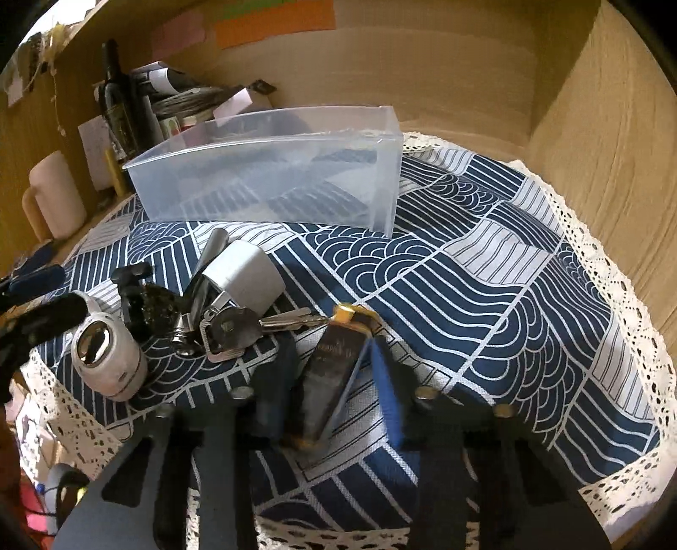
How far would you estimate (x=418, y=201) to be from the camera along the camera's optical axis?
22.7 cm

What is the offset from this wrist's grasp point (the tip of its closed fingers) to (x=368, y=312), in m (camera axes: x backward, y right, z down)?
(-0.004, 0.018, -0.021)

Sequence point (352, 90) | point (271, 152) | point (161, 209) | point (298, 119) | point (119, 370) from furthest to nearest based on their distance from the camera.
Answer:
point (352, 90), point (298, 119), point (161, 209), point (271, 152), point (119, 370)

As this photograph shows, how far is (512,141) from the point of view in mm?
301

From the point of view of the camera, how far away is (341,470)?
0.082 m

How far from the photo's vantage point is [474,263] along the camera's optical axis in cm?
16.6

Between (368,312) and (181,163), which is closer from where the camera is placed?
(368,312)

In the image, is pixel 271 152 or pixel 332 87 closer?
pixel 271 152

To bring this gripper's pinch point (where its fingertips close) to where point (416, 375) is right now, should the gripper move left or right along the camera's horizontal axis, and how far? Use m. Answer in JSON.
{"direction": "right", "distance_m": 0.031}

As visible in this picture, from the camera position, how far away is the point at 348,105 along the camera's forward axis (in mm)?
345

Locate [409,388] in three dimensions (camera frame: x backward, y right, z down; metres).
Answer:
(-0.084, 0.027, 0.038)

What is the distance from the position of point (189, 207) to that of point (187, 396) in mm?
171

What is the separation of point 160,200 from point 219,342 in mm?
176

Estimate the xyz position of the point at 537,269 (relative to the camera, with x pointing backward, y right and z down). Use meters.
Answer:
(-0.134, 0.136, -0.008)

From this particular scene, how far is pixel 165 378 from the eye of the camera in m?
0.115

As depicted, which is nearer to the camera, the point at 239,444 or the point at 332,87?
the point at 239,444

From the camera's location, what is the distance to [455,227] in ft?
0.657

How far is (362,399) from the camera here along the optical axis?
0.351ft

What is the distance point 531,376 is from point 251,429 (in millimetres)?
125

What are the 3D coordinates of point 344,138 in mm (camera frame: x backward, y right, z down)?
(-146, 8, -89)

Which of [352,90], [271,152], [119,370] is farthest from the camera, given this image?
[352,90]

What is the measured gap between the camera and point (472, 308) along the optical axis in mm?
138

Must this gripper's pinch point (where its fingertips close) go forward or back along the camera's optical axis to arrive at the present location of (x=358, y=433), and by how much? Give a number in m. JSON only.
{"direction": "back", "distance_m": 0.035}

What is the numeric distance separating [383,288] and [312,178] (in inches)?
3.52

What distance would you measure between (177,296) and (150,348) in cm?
3.8

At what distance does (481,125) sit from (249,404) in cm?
44.6

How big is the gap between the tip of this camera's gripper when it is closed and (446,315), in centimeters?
6.6
